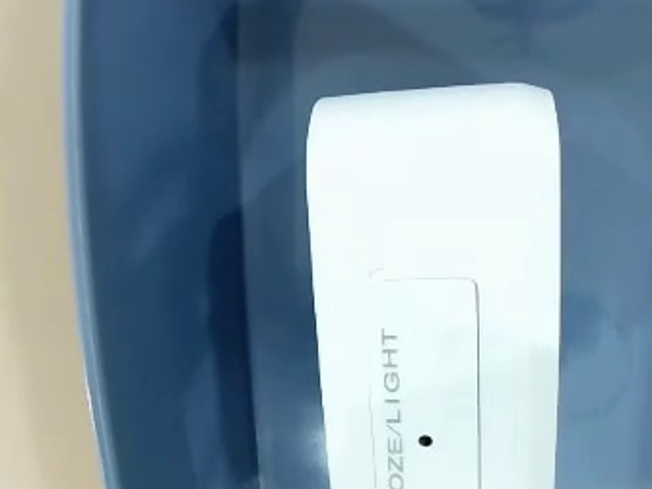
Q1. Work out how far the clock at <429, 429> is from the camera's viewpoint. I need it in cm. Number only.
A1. 13.0

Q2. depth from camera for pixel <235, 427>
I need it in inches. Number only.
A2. 7.8

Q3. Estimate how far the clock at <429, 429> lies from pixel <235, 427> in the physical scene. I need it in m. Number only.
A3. 0.085

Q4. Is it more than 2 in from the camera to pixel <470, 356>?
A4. Yes.

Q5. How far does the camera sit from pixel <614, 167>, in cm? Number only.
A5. 18.6

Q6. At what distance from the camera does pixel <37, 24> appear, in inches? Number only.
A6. 8.6

